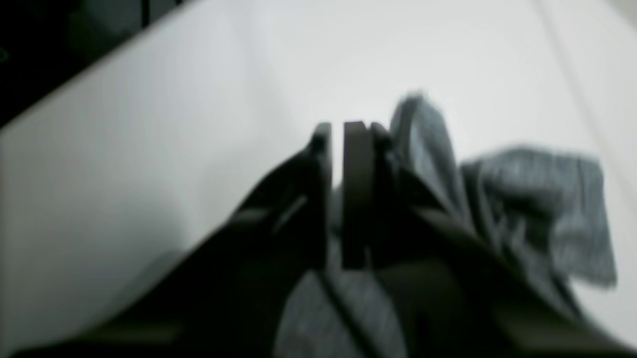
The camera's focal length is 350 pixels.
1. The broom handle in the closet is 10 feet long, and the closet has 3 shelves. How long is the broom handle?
The broom handle is 10 feet long.
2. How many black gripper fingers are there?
There are two black gripper fingers.
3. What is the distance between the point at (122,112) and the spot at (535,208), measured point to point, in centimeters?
~29.8 centimeters.
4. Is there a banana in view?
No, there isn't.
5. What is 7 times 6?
7 times 6 is 42.
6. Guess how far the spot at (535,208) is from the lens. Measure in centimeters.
~26.5 centimeters.
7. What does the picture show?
A blurry view of a dark gripper over crumpled grey-blue fabric on a white surface.
